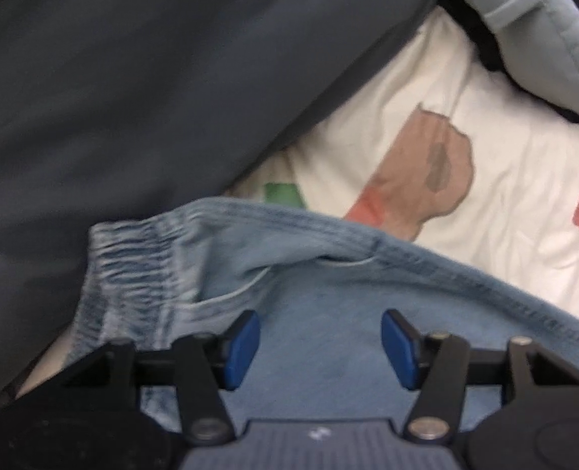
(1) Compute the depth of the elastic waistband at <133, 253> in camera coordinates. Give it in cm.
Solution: About 20.8cm.
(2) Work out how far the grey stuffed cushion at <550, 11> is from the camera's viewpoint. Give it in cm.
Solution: Depth: 18.8cm.
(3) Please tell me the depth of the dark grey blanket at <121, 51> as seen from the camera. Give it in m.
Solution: The depth is 0.165m.
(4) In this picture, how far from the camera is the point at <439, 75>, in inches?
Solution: 10.8in or so.
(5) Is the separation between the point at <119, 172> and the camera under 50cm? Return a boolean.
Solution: True
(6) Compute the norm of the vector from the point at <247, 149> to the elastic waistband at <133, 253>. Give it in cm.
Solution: 10.1cm or so.
